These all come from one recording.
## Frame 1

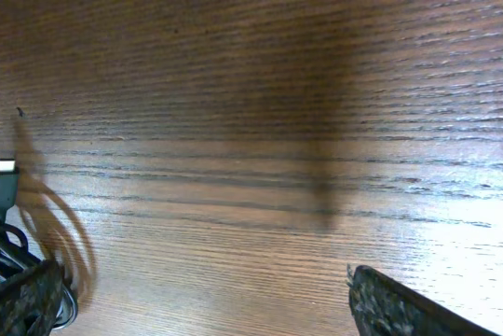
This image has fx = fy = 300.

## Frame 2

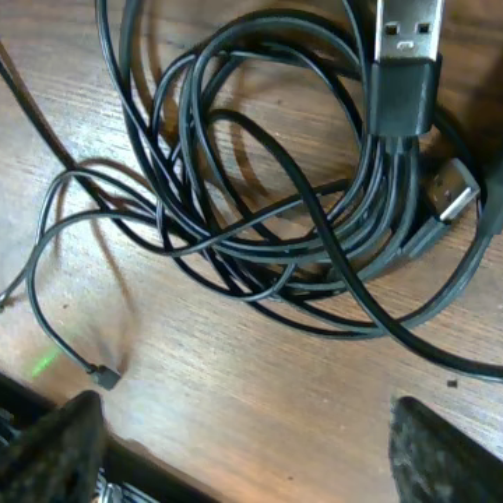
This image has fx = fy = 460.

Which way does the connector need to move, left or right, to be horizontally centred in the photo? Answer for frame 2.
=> left
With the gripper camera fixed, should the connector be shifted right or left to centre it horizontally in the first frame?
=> right
